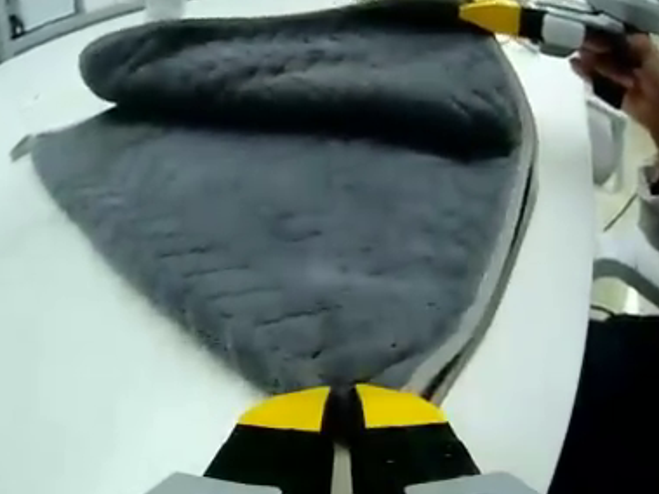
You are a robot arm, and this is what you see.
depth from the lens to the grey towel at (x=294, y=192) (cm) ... 19
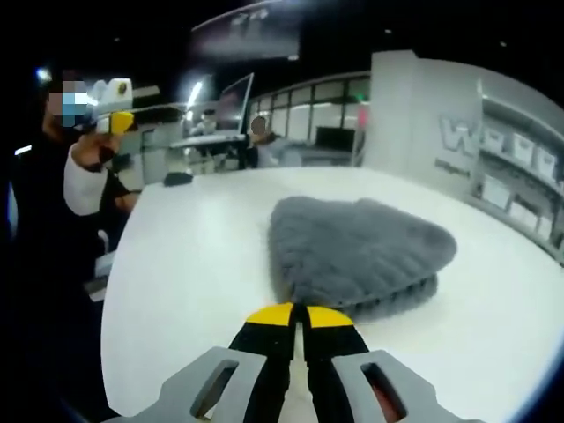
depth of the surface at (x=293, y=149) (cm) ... 227
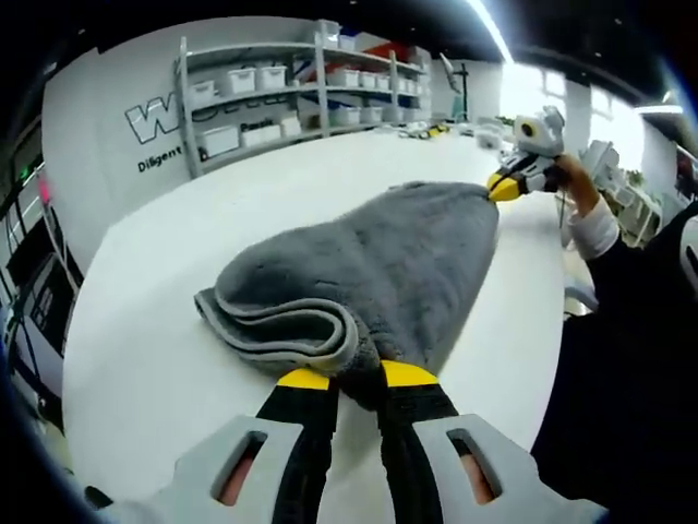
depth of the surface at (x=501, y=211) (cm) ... 34
